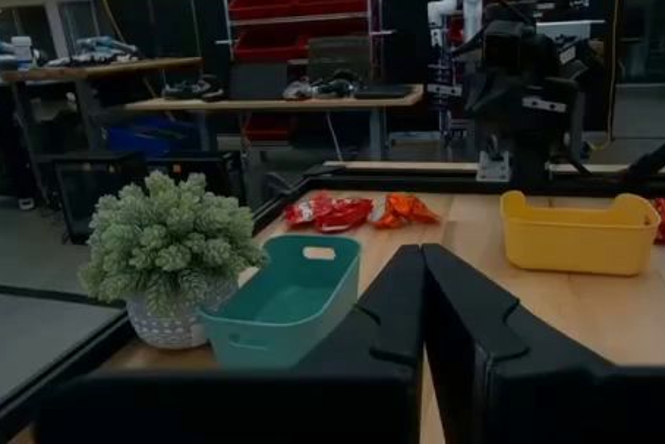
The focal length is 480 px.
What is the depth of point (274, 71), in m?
2.753
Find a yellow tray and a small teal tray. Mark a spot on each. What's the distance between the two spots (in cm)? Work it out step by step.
Yellow tray: at (595, 241), depth ~ 47.1 cm
Small teal tray: at (292, 326), depth ~ 34.2 cm
Offset in the image plane ~ 28.4 cm
Depth offset = 47.1 - 34.2 = 12.9 cm
Straight-line distance = sqrt(offset in the image plane**2 + depth offset**2) = sqrt(28.4**2 + 12.9**2) = 31.2 cm
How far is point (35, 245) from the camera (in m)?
2.816
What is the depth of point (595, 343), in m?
0.385
